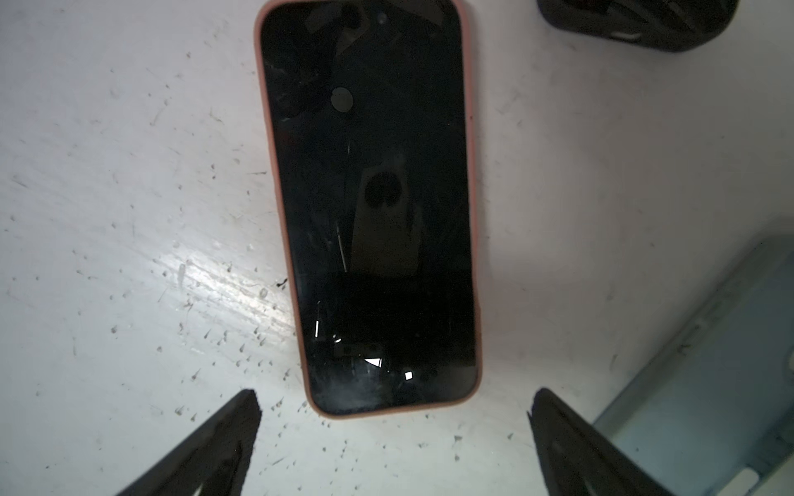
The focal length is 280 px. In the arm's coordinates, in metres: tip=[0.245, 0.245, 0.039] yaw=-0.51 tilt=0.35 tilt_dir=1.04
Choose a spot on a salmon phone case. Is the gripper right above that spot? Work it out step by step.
Salmon phone case: pixel (362, 64)
Spot straight below the gripper: (392, 368)
Gap right in the image ≈ -0.009 m
Gap up in the image ≈ 0.108 m
Image right, in the arm's axes = (cos(yaw), sin(yaw)) = (cos(-0.51), sin(-0.51)) = (0.873, -0.488)
Image up, in the arm's axes = (-sin(yaw), cos(yaw)) = (0.488, 0.873)
Move = gap right × image right + gap up × image up = -0.009 × (0.873, -0.488) + 0.108 × (0.488, 0.873) = (0.045, 0.099) m
New position = tip + move = (0.245, 0.245) + (0.045, 0.099) = (0.290, 0.344) m
Length of the move = √(0.045² + 0.099²) = 0.109 m
Lined up (within 0.02 m)? 0.109 ≥ 0.02, so no
